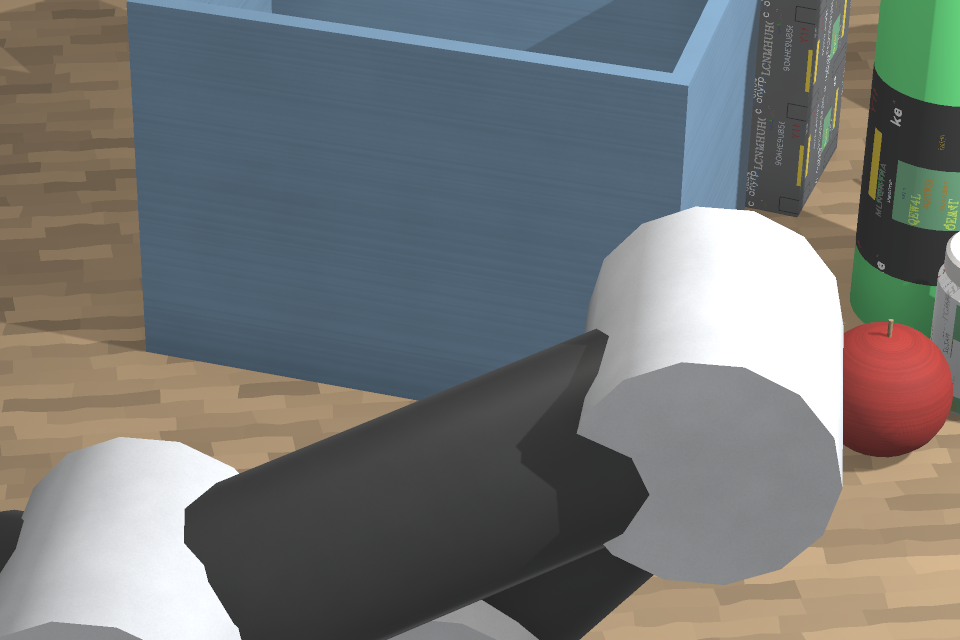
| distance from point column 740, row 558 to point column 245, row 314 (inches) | 20 |
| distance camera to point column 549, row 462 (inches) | 44 |
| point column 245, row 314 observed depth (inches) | 62 |
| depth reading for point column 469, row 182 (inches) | 59 |
